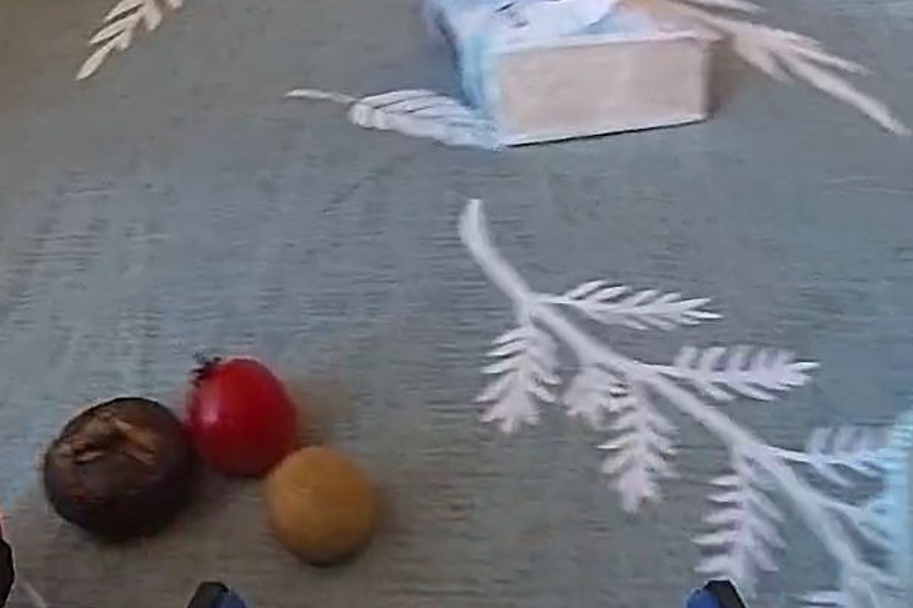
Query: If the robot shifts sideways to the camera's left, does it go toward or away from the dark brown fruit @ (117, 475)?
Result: Toward
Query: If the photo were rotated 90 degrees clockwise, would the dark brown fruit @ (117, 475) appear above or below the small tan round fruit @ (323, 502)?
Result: Above
